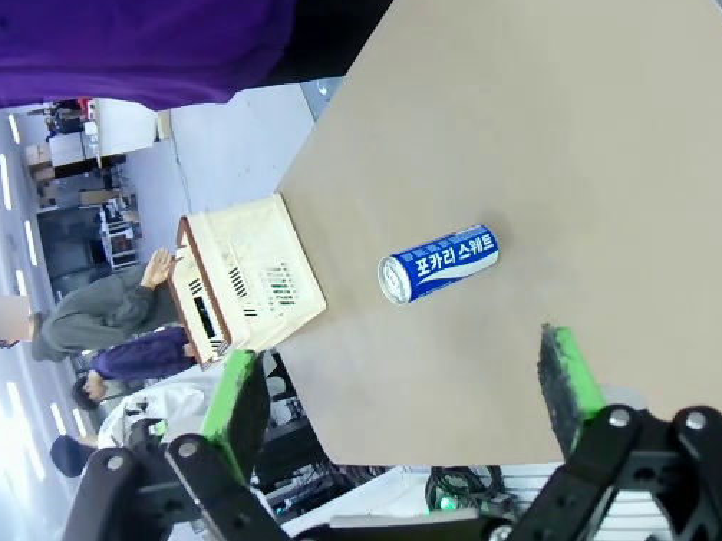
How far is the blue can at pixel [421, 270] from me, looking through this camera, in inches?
20 inches

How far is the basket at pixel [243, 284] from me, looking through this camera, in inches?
35 inches

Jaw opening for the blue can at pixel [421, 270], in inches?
2 inches

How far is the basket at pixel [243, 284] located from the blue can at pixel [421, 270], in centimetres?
50 centimetres

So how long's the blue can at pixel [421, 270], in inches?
5 inches

